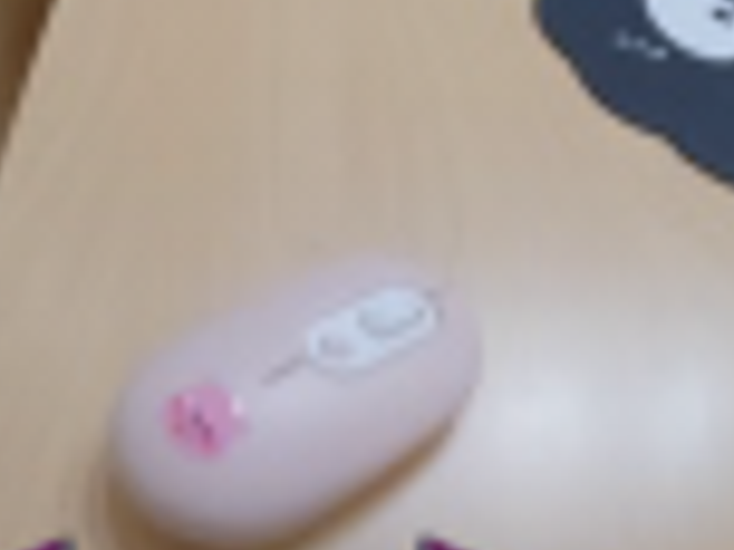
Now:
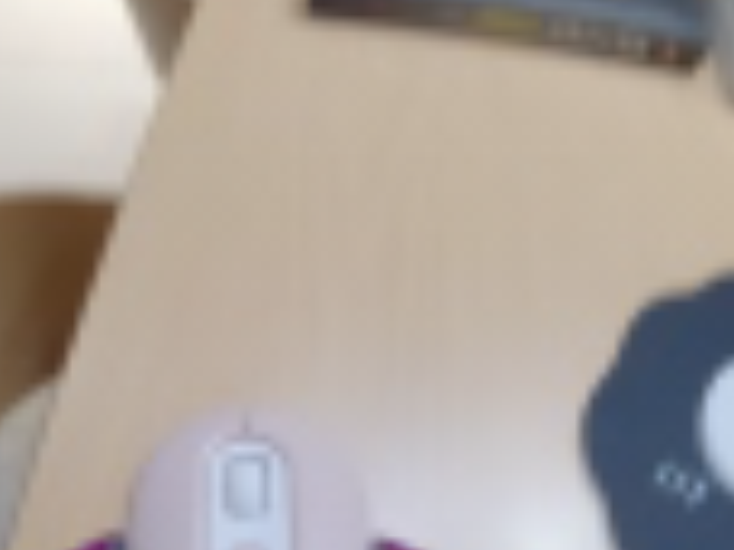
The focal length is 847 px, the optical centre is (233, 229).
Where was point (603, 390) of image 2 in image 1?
out of view
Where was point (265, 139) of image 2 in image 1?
out of view
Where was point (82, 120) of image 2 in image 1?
hidden
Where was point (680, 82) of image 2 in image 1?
out of view
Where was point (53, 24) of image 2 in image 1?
out of view
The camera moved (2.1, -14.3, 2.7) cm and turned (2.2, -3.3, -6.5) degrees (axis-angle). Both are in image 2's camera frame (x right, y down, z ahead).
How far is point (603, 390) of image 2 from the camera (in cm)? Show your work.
Same point in image 1: out of view, so can't triangulate
Depth by eye: about 31.7 cm
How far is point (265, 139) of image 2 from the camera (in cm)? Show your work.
Same point in image 1: out of view, so can't triangulate
Depth by eye: about 41.8 cm
